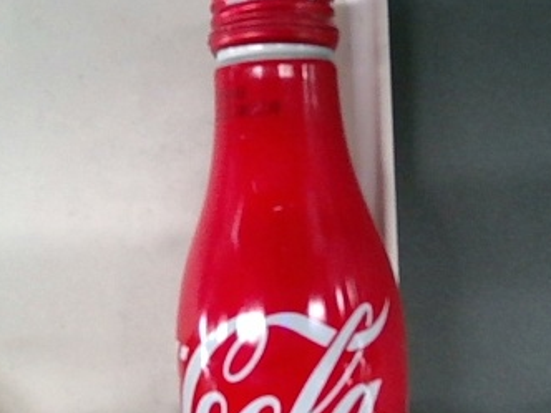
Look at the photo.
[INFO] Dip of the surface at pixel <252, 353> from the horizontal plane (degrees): 12
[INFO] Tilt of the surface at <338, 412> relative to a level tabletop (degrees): 18
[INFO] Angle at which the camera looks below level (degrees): 83
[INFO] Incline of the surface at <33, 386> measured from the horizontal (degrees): 1
